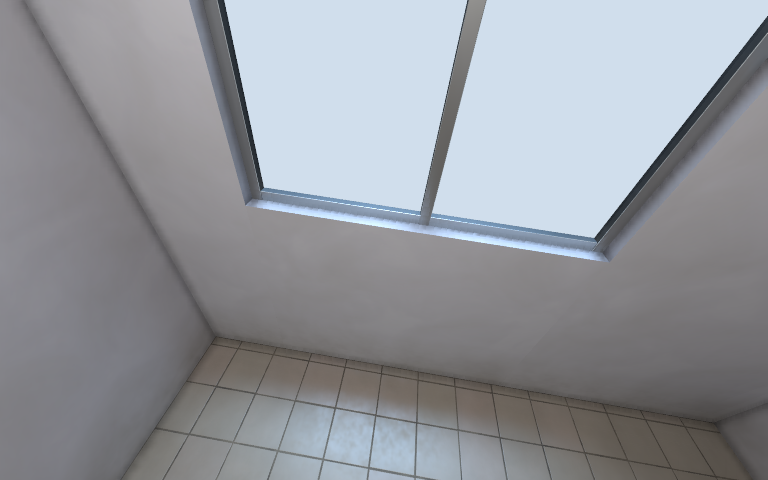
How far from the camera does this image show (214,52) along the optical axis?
2.187ft

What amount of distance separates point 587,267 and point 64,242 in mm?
1570

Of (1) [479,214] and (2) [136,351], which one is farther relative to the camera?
(2) [136,351]

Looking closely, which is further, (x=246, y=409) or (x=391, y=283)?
(x=246, y=409)

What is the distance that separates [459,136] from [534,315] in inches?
30.45

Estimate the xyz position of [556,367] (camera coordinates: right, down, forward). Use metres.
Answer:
(0.823, 0.608, 1.291)

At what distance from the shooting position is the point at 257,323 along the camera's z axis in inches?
54.47

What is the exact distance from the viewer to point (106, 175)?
2.747 ft

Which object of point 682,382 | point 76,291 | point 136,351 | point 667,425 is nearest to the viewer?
point 76,291

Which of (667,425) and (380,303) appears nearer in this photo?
(380,303)

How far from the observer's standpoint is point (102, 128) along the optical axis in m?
0.791

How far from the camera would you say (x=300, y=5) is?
2.016ft

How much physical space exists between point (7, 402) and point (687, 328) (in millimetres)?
2119

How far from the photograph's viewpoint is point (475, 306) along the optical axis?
3.558ft

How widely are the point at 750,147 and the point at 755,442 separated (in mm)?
1618

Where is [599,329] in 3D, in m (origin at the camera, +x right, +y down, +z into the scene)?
(0.858, 0.356, 1.078)

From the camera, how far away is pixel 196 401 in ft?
4.204

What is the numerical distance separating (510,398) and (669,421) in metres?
0.838

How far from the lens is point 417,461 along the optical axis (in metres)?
1.191

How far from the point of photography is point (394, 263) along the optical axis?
98.9 centimetres

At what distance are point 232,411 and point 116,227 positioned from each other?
93.8cm

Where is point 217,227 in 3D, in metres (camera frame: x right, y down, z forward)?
(-0.607, -0.046, 0.987)

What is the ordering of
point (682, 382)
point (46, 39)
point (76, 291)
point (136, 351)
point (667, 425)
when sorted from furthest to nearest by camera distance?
point (667, 425), point (682, 382), point (136, 351), point (76, 291), point (46, 39)
